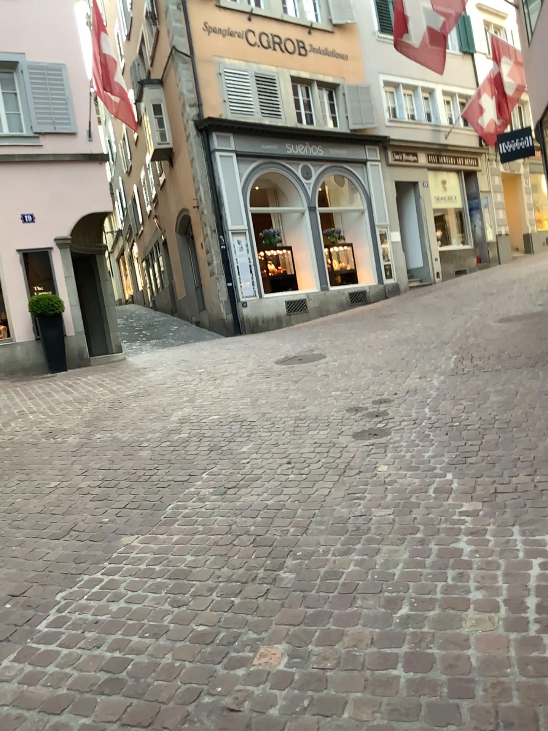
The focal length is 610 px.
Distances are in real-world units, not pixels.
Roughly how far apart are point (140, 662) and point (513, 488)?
1.97 metres

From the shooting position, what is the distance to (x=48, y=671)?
2232 millimetres

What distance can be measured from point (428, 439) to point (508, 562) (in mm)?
1752

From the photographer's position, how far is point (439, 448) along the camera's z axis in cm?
390

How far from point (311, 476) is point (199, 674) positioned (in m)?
1.83

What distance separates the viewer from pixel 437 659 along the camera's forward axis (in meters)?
1.90

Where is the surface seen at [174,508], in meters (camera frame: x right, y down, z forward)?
(-0.59, 0.90, 3.61)

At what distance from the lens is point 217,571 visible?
2.78 m

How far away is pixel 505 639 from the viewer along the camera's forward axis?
1935 millimetres

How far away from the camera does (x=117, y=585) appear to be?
2.79m

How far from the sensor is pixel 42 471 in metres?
4.69

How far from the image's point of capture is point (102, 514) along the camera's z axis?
367cm

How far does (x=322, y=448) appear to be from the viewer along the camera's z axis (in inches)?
171

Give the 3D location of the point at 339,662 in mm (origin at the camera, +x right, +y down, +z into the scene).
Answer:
(219, 998, 1986)

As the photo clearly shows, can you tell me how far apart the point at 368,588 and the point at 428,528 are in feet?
1.81

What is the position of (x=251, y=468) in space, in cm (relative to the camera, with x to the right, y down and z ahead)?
(-15, 76, 415)

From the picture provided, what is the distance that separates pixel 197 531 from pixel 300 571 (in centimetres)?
79
